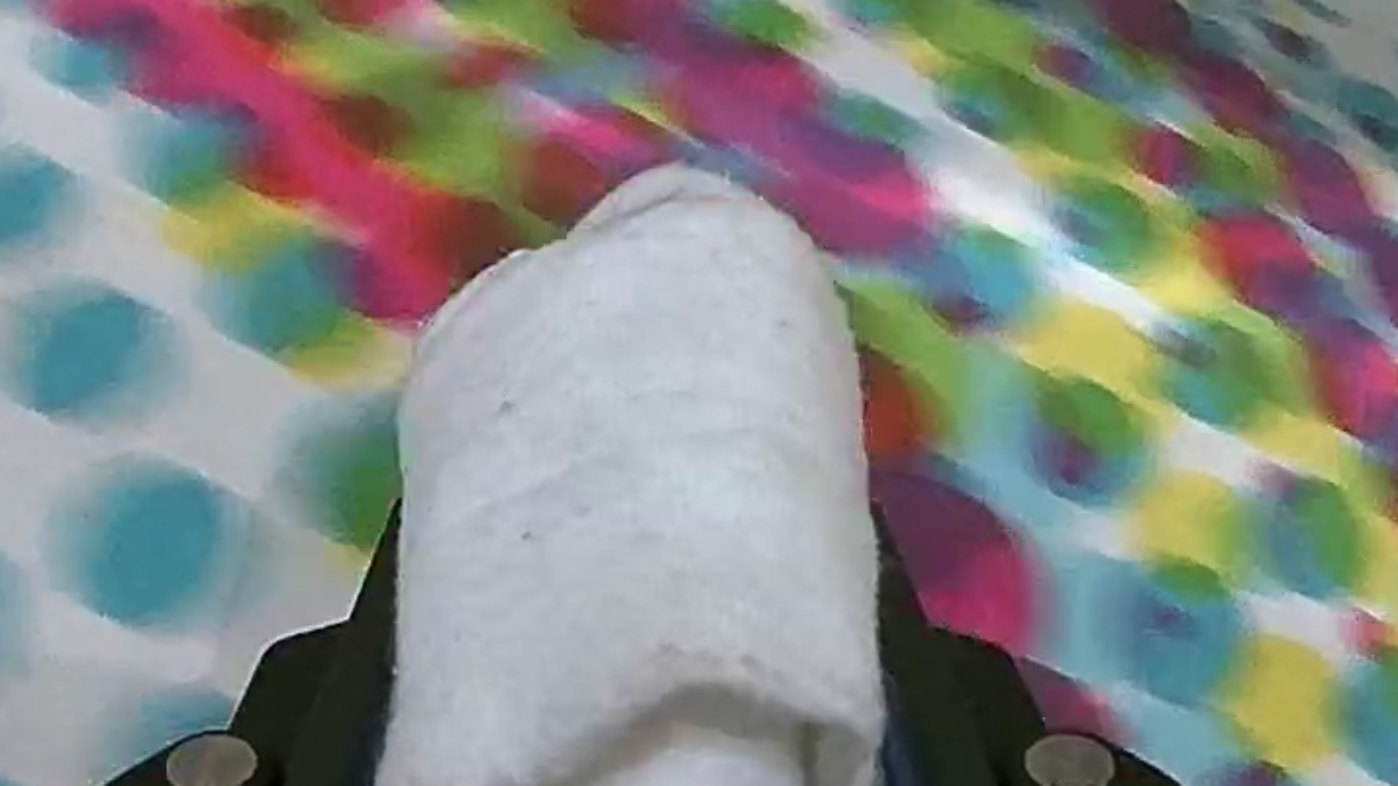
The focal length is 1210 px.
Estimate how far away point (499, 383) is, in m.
0.101
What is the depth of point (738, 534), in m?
0.085
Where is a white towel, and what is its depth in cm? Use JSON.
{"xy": [632, 716], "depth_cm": 7.5}
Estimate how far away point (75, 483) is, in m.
0.134
